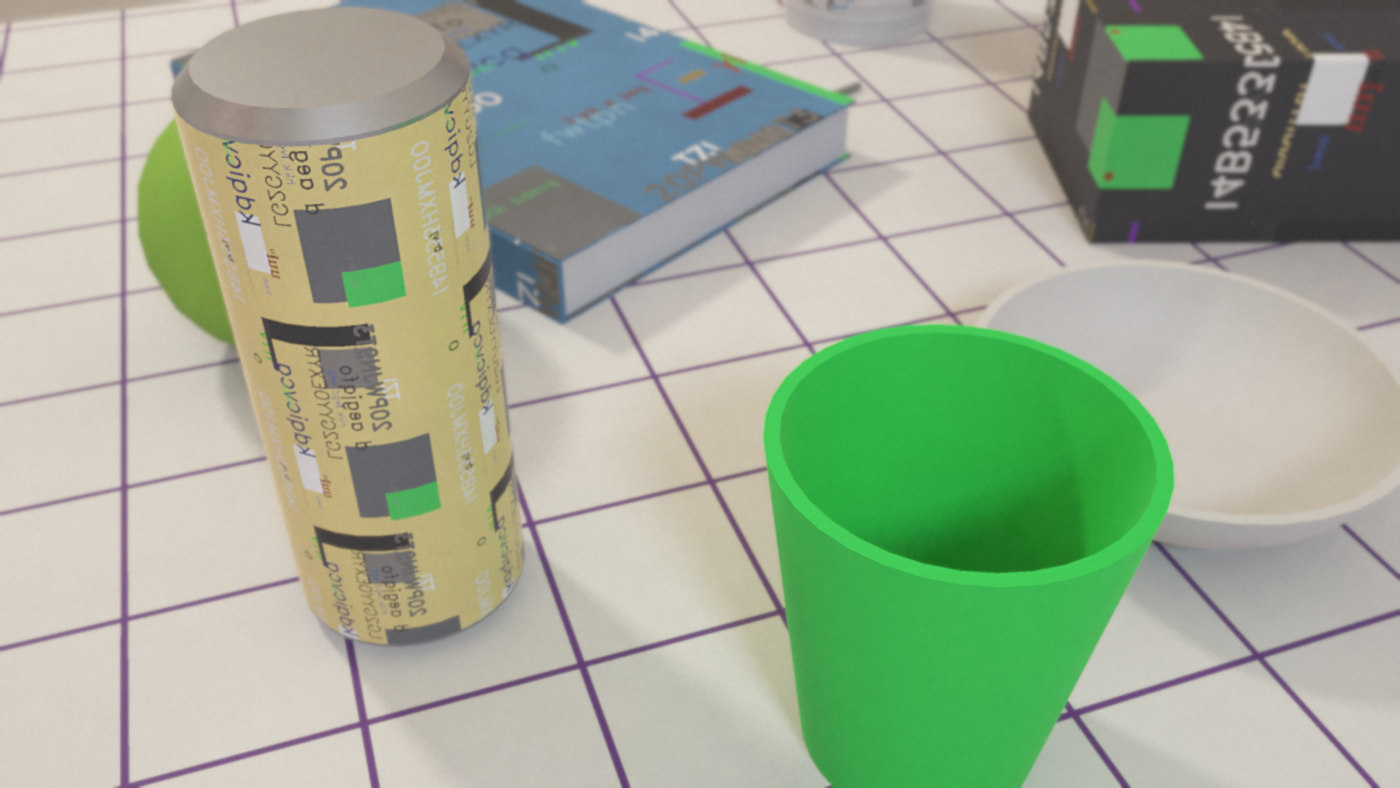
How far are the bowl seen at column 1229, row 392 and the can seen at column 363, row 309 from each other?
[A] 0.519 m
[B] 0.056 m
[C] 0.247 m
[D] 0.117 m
C
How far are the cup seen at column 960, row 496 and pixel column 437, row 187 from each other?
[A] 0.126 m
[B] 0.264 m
A
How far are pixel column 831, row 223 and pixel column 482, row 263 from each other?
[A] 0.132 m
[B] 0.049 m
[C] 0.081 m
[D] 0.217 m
D
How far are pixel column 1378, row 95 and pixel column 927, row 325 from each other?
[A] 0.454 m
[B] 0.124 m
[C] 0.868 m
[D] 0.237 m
D
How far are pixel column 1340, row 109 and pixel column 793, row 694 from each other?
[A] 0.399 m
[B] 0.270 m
B
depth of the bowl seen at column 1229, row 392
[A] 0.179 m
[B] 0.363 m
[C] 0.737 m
B
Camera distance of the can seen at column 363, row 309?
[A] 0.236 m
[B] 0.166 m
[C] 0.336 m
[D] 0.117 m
A
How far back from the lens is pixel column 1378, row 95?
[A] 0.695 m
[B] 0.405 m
B
